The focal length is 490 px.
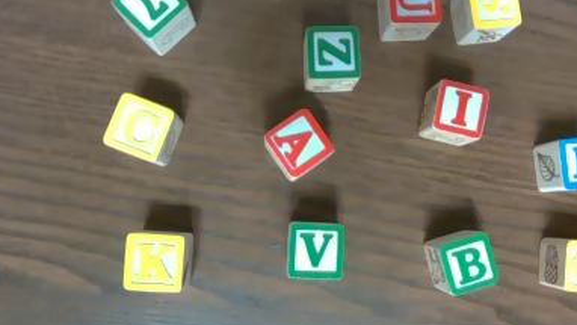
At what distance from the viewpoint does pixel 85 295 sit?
28.9 centimetres

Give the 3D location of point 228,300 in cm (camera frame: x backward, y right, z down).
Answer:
(-29.1, -3.5, 8.2)

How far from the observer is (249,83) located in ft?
1.002

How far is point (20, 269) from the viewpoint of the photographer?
0.952 ft

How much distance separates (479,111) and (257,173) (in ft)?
0.444

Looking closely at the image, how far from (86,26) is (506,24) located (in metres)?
0.248

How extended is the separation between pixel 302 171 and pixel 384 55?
0.098m

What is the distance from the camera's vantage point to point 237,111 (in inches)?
11.94

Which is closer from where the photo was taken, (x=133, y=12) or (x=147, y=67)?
(x=133, y=12)

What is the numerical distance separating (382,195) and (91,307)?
0.606ft

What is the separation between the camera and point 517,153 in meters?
0.306

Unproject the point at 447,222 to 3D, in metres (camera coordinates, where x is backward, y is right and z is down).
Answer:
(-0.300, 0.100, 0.038)

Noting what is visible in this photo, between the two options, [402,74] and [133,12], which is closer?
[133,12]

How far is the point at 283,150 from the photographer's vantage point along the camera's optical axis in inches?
10.69

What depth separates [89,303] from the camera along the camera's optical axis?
28.9cm

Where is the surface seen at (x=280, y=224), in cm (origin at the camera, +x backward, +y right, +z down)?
(-29.7, -0.4, 3.8)

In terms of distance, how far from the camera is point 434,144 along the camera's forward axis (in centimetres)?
30.5

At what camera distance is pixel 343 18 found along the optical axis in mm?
311

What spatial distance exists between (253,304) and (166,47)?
6.31 inches

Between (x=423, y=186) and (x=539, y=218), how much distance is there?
80 mm

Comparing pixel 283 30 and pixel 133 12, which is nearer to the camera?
pixel 133 12
